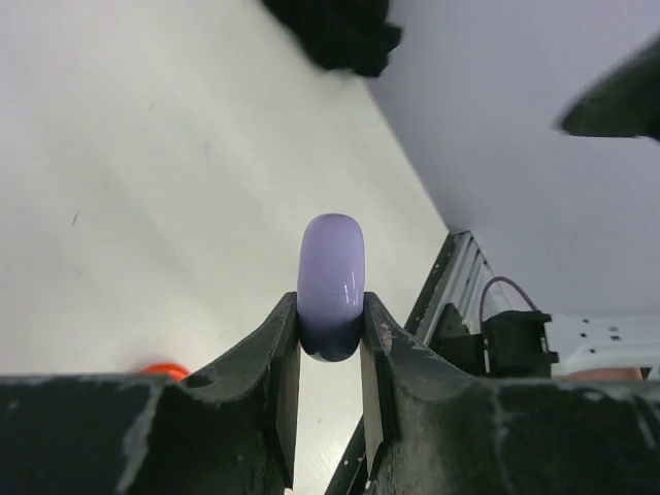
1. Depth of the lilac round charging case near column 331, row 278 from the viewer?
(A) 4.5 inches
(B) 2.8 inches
(A) 4.5 inches
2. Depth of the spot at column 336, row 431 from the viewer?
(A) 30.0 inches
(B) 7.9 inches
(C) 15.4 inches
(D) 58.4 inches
(C) 15.4 inches
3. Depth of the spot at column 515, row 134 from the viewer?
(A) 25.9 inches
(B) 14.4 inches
(A) 25.9 inches
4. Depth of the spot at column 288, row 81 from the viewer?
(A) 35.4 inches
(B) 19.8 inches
(B) 19.8 inches
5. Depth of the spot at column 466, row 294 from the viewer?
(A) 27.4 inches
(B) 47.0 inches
(A) 27.4 inches
